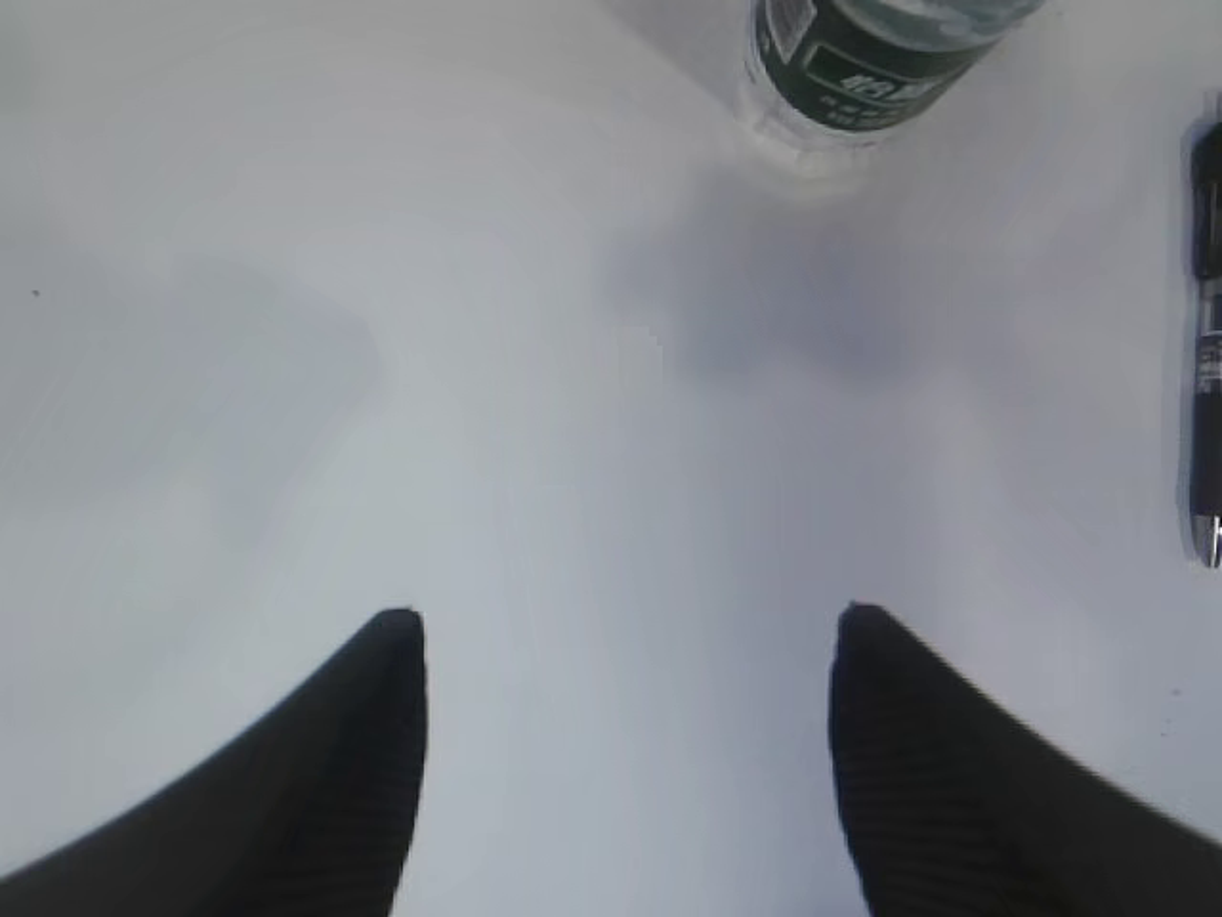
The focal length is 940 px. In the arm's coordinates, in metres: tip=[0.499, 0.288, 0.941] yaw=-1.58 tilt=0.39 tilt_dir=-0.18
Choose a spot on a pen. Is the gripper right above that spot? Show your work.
Pen: at (1207, 157)
Going straight down, the gripper lands at: (583, 546)
Offset right in the image ≈ 0.184 m
Offset up in the image ≈ 0.117 m
Image right, in the arm's axes = (cos(yaw), sin(yaw)) = (cos(-1.58), sin(-1.58)) = (-0.009, -1.000)
Image up, in the arm's axes = (-sin(yaw), cos(yaw)) = (1.000, -0.009)
Move = offset right * image right + offset up * image up = 0.184 * (-0.009, -1.000) + 0.117 * (1.000, -0.009) = (0.115, -0.185) m
Goal = tip + move = (0.499, 0.288) + (0.115, -0.185) = (0.614, 0.103) m
Distance to move = sqrt(0.115^2 + (-0.185)^2) = 0.218 m
Lined up (within 0.02 m)? 0.218 >= 0.02, so no
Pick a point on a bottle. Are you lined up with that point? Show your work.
Bottle: at (842, 71)
Going straight down, the gripper lands at: (583, 546)
Offset right in the image ≈ 0.057 m
Offset up in the image ≈ 0.118 m
Image right, in the arm's axes = (cos(yaw), sin(yaw)) = (cos(-1.58), sin(-1.58)) = (-0.009, -1.000)
Image up, in the arm's axes = (-sin(yaw), cos(yaw)) = (1.000, -0.009)
Move = offset right * image right + offset up * image up = 0.057 * (-0.009, -1.000) + 0.118 * (1.000, -0.009) = (0.117, -0.058) m
Goal = tip + move = (0.499, 0.288) + (0.117, -0.058) = (0.616, 0.230) m
Distance to move = sqrt(0.117^2 + (-0.058)^2) = 0.131 m
Lined up (within 0.02 m)? 0.131 >= 0.02, so no
